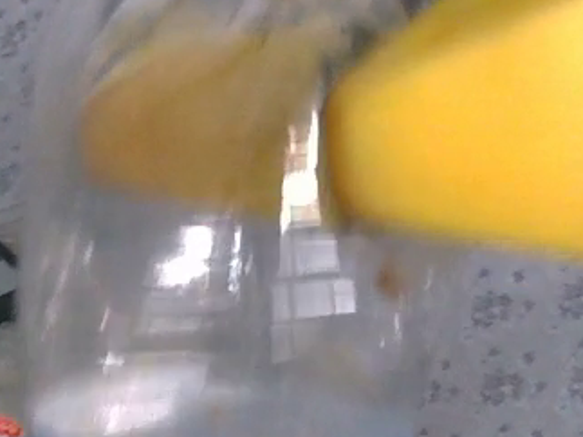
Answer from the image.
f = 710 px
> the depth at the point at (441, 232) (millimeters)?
80
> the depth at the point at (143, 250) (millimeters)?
81
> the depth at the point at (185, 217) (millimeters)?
81
